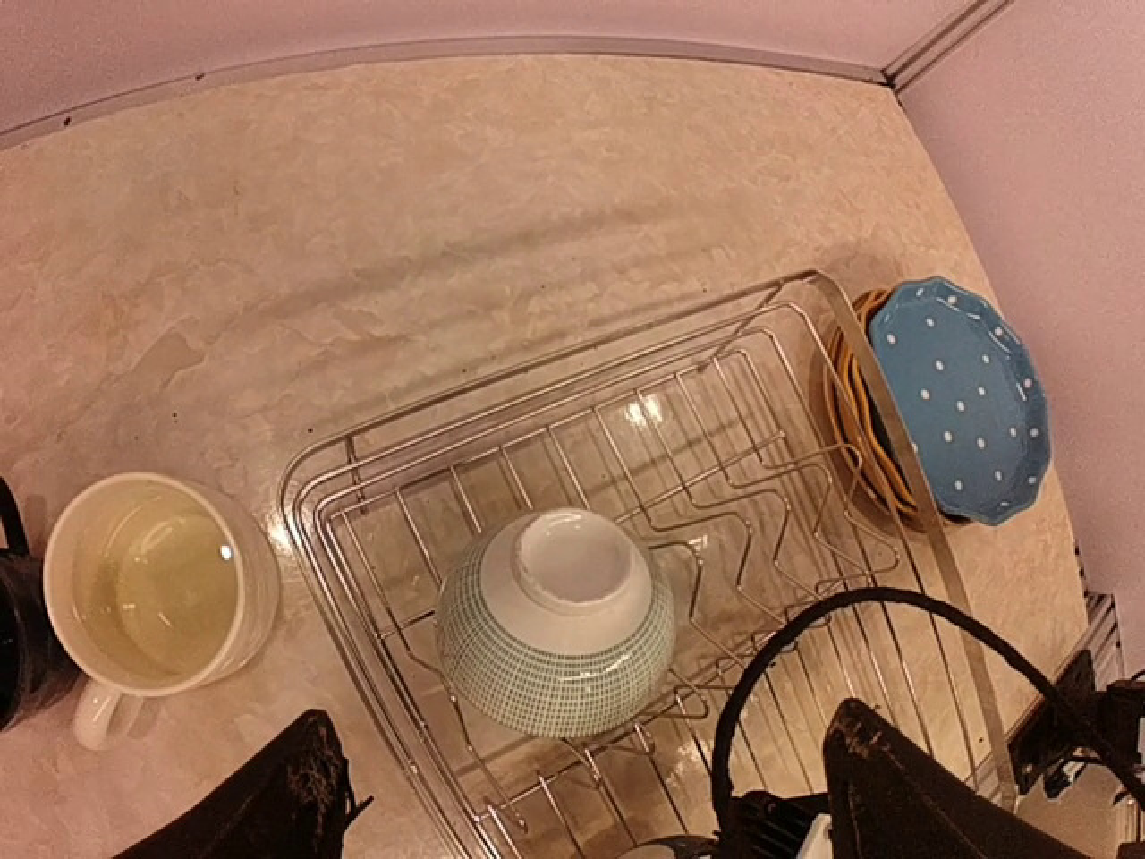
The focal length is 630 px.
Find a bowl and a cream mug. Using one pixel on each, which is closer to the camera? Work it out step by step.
Bowl: at (555, 609), depth ~ 23.3 cm
Cream mug: at (161, 571), depth ~ 26.7 cm
Compare the depths: 23.3 < 26.7
Closer: bowl
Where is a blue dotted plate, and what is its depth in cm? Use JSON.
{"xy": [959, 374], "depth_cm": 43.0}
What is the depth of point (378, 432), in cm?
33.3
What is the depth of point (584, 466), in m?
0.37
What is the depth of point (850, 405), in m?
0.41
